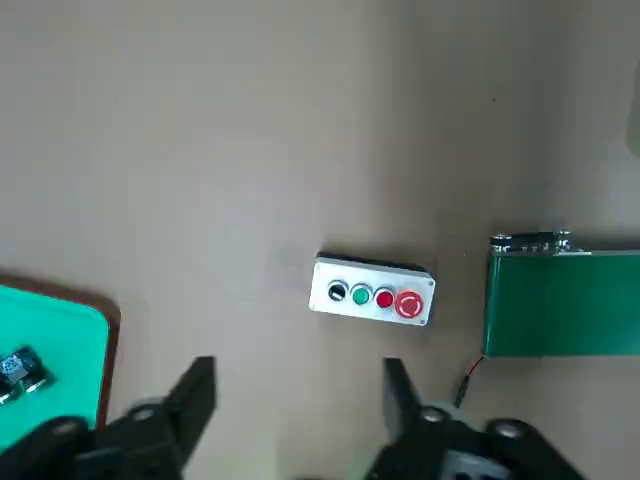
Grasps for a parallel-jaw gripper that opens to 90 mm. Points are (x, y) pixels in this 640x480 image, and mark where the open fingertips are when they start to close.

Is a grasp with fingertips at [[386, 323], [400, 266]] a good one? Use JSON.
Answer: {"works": true}

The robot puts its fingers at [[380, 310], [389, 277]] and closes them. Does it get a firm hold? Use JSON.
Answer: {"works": false, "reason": "too_narrow"}

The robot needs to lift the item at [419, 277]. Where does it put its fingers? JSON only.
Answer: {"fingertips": [[382, 322], [383, 263]]}

